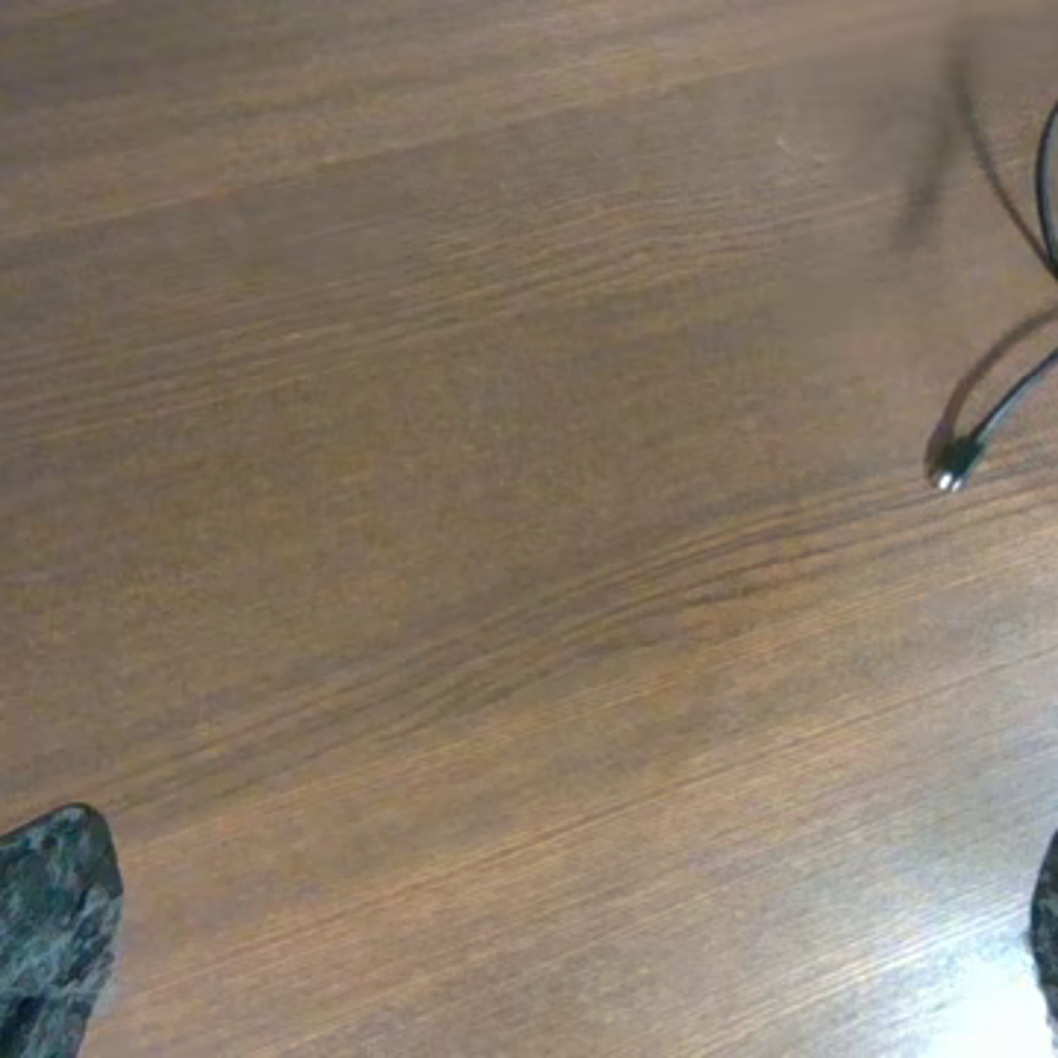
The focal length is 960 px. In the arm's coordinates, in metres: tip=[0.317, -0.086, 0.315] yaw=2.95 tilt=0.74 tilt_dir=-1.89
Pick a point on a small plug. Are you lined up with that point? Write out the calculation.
Small plug: pixel (962, 451)
Spot straight below the gripper: (502, 815)
Offset right in the picture ~ 0.224 m
Offset up in the picture ~ 0.177 m
Picture right, in the arm's axes = (cos(yaw), sin(yaw)) = (cos(2.95), sin(2.95)) = (-0.982, 0.190)
Picture up, in the arm's axes = (-sin(yaw), cos(yaw)) = (-0.190, -0.982)
Move = offset right * picture right + offset up * picture up = 0.224 * (-0.982, 0.190) + 0.177 * (-0.190, -0.982) = (-0.254, -0.131) m
New position = tip + move = (0.317, -0.086) + (-0.254, -0.131) = (0.063, -0.217) m
Length of the move = sqrt((-0.254)**2 + (-0.131)**2) = 0.286 m
Lined up (within 0.02 m)? 0.286 >= 0.02, so no
